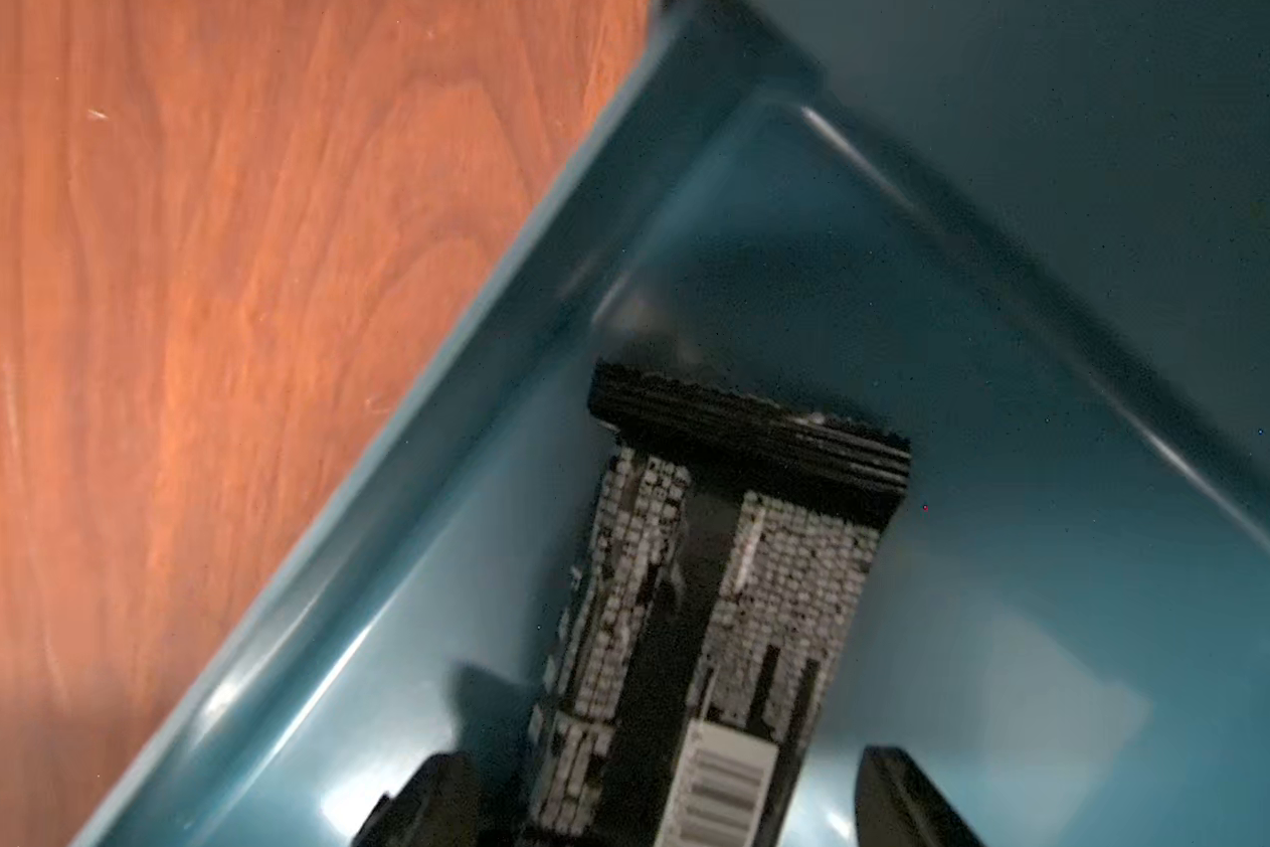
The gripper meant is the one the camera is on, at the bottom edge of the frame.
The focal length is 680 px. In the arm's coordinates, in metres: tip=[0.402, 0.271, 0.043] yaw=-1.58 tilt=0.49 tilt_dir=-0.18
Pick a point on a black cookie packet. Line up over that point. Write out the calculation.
Black cookie packet: at (720, 612)
Where the gripper would land: (675, 757)
Offset right in the image ≈ 0.007 m
Offset up in the image ≈ 0.022 m
Image right, in the arm's axes = (cos(yaw), sin(yaw)) = (cos(-1.58), sin(-1.58)) = (-0.009, -1.000)
Image up, in the arm's axes = (-sin(yaw), cos(yaw)) = (1.000, -0.009)
Move = offset right · image right + offset up · image up = 0.007 · (-0.009, -1.000) + 0.022 · (1.000, -0.009) = (0.022, -0.007) m
Target = tip + move = (0.402, 0.271) + (0.022, -0.007) = (0.424, 0.264) m
Length of the move = √(0.022² + (-0.007)²) = 0.023 m
Lined up to begin with (within 0.02 m)? 0.023 ≥ 0.02, so no
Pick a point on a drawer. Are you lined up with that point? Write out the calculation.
Drawer: at (1042, 549)
Where the gripper would land: (675, 757)
Offset right in the image ≈ 0.070 m
Offset up in the image ≈ 0.028 m
Image right, in the arm's axes = (cos(yaw), sin(yaw)) = (cos(-1.58), sin(-1.58)) = (-0.009, -1.000)
Image up, in the arm's axes = (-sin(yaw), cos(yaw)) = (1.000, -0.009)
Move = offset right · image right + offset up · image up = 0.070 · (-0.009, -1.000) + 0.028 · (1.000, -0.009) = (0.027, -0.070) m
Target = tip + move = (0.402, 0.271) + (0.027, -0.070) = (0.429, 0.201) m
Length of the move = √(0.027² + (-0.070)²) = 0.075 m
Lined up (within 0.02 m)? 0.075 ≥ 0.02, so no
